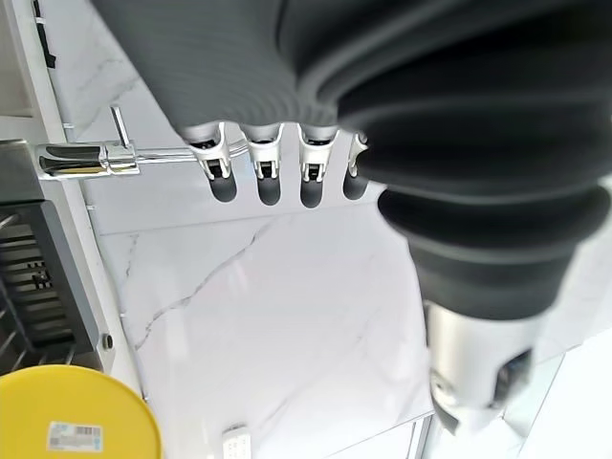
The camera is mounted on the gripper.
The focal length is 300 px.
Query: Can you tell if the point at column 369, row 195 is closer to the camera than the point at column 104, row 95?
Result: no
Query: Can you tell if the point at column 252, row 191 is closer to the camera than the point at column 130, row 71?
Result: no
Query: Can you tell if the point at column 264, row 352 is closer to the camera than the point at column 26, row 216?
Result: no
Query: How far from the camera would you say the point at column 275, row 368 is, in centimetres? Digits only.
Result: 80.6
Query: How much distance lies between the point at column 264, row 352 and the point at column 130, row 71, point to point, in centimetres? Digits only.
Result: 64.1
